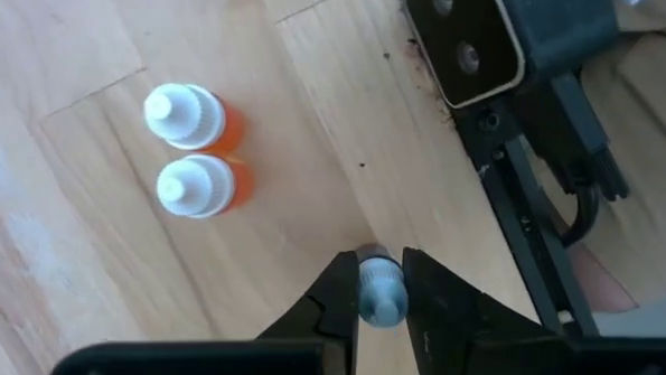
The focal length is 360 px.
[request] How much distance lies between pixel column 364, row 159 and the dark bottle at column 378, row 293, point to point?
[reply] It comes to 56 mm.
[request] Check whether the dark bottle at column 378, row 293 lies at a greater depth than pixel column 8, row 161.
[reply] no
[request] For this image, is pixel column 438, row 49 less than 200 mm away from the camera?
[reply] yes
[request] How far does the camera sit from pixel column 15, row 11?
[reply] I'd say 126 mm.
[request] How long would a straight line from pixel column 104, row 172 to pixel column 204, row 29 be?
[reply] Just about 62 mm.
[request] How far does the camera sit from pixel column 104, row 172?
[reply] It's 130 mm away.
